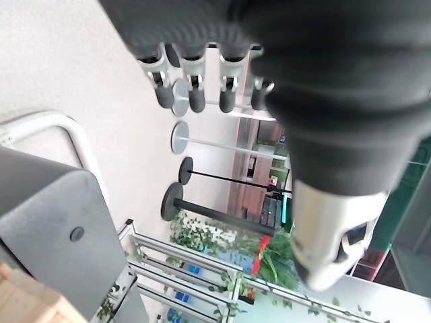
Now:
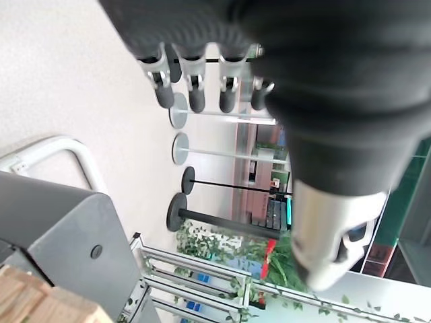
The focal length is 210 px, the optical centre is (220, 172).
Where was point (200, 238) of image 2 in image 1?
[194, 229]
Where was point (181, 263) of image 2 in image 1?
[173, 253]
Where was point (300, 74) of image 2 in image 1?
on the gripper
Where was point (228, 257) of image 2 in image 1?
[221, 250]
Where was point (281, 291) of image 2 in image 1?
[271, 288]
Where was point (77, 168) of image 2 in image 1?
[69, 147]
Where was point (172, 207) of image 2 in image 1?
[167, 196]
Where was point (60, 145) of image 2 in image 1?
[51, 120]
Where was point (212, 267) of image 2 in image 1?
[204, 259]
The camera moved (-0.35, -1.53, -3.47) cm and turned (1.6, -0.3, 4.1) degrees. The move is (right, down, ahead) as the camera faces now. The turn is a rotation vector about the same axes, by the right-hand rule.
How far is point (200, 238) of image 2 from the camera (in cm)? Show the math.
Same point in image 1: (194, 229)
Lens distortion: small
Corrected for the turn = (194, 229) rotated by (-1.6, 0.3, -4.1) degrees = (199, 237)
Disparity in x = 199 - 200 = -1 px, too small to triangulate
Depth ~ 182.4 cm
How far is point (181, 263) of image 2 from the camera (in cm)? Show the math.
Same point in image 1: (173, 253)
Lens distortion: small
Corrected for the turn = (173, 253) rotated by (-1.6, 0.3, -4.1) degrees = (180, 263)
Disparity in x = 180 - 181 = -1 px, too small to triangulate
Depth ~ 117.3 cm
